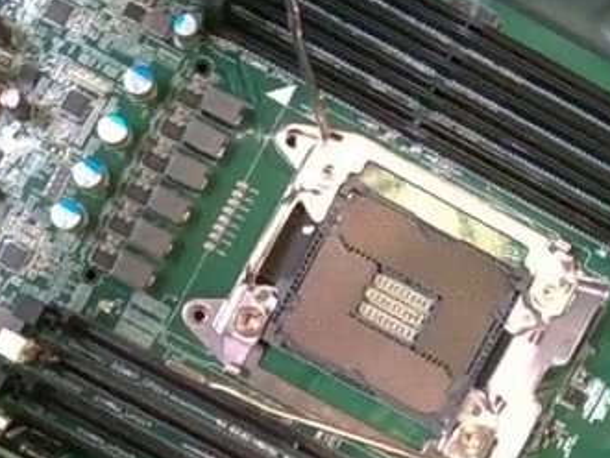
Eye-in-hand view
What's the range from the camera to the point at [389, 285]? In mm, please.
210 mm
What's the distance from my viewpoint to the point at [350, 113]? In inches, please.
8.5 in
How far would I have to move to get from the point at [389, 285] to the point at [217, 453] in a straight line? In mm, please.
68 mm
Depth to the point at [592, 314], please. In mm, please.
202 mm
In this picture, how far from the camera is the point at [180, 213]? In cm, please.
19.9 cm
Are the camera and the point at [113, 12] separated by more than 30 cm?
Nope
